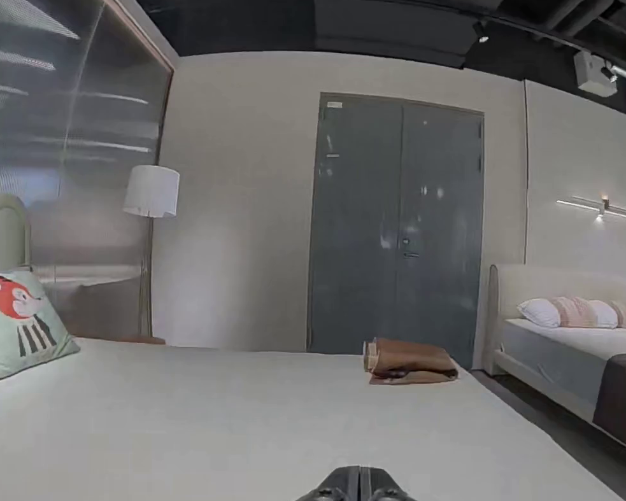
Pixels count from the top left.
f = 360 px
**delta depth point (323, 42) vs point (327, 368)?**
1.81 m

**Please report the distance between the lens and point (603, 128).**
2.86 m

**Is point (191, 218) nearer to the point the photo was taken from than point (109, 88)? True or false?**
False

**distance camera point (234, 111)**
3.06 m

